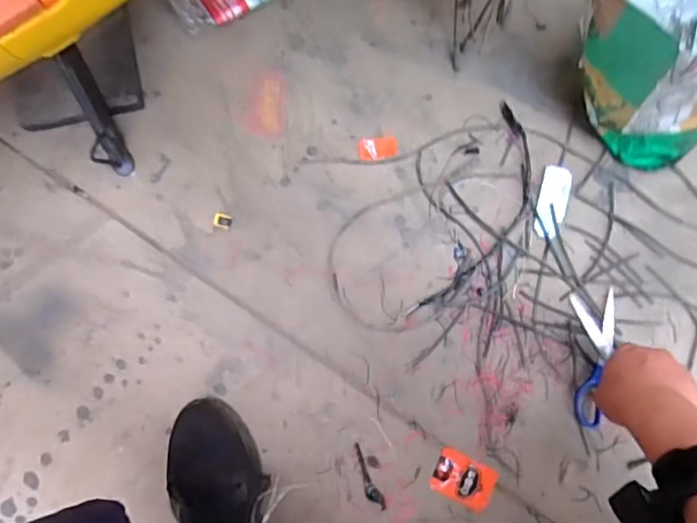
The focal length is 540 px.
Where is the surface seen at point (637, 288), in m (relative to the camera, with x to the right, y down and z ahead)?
(0.361, 0.034, 0.673)

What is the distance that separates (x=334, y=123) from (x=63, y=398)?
0.481m

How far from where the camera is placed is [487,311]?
668 mm

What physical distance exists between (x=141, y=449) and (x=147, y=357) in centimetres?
10.7

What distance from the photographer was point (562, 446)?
0.641m

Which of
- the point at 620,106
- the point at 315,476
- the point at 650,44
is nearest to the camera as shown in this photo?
the point at 650,44

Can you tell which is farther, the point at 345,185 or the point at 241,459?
the point at 345,185

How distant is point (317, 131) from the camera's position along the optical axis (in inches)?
27.89

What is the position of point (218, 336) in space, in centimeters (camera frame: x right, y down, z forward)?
(-16.1, 9.2, 66.7)

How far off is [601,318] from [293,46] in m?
0.529

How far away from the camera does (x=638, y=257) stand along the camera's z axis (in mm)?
676

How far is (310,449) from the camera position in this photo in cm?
64.5

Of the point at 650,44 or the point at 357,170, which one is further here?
the point at 357,170

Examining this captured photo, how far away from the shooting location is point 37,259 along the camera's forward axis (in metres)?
0.686

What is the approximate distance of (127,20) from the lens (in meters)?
0.709

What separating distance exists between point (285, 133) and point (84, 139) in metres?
0.266

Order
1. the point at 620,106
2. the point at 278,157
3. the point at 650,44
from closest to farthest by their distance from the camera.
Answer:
the point at 650,44
the point at 620,106
the point at 278,157

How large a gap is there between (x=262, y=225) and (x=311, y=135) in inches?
5.35

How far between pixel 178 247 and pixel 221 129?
0.165m

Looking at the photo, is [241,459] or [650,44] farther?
[241,459]

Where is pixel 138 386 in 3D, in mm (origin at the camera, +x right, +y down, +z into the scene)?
(-257, 153, 659)

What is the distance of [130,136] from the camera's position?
27.83 inches

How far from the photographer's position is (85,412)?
65.4 centimetres
